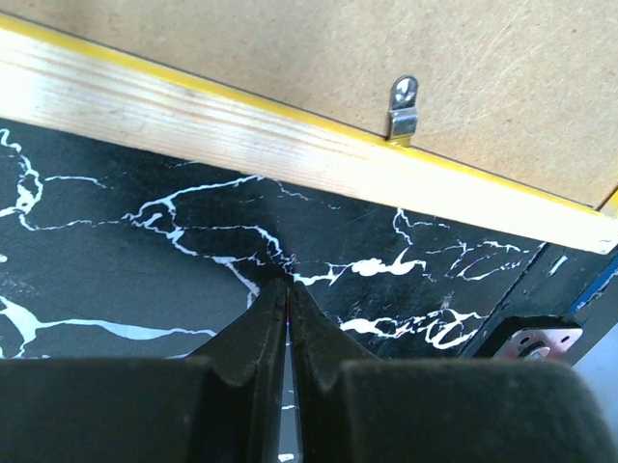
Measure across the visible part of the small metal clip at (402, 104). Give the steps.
Real size: about 1.9 cm
Endpoints: (401, 144), (404, 75)
Size in pixels = sqrt((404 - 401)^2 + (144 - 75)^2) = 69 px
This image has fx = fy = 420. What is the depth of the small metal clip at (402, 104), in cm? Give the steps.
Distance = focal length * real size / size in pixels = 420 * 1.9 / 69 = 11.6 cm
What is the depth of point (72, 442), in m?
0.030
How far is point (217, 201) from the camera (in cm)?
12.1
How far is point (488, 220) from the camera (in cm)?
15.0
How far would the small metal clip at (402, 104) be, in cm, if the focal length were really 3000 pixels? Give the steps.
Distance = focal length * real size / size in pixels = 3000 * 1.9 / 69 = 82.6 cm
